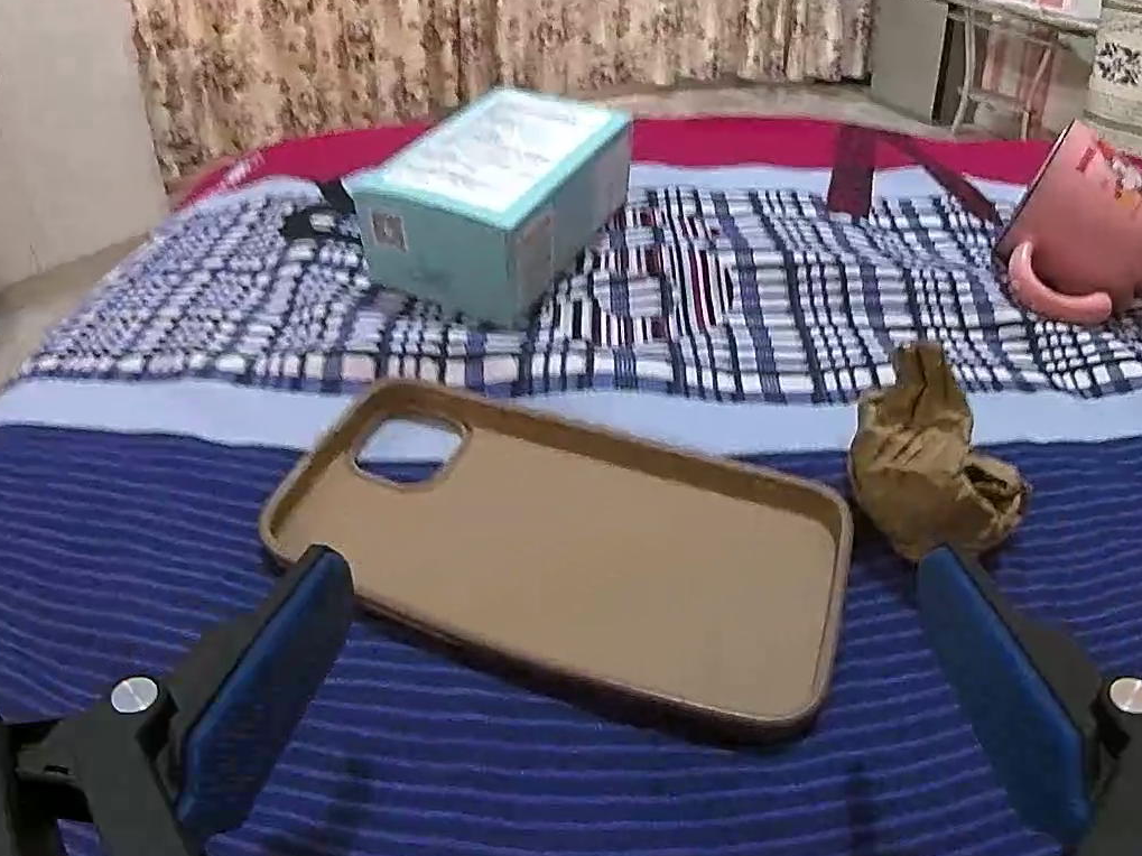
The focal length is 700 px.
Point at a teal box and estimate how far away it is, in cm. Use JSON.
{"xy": [498, 195], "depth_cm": 23.8}
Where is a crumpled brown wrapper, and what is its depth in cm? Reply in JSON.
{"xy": [935, 475], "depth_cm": 15.3}
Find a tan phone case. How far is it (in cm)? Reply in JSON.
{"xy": [587, 531], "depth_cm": 17.7}
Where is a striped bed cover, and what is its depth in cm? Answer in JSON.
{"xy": [520, 822], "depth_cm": 11.5}
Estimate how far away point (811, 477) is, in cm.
19.3
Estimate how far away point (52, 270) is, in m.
1.316
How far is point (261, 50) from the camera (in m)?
1.775
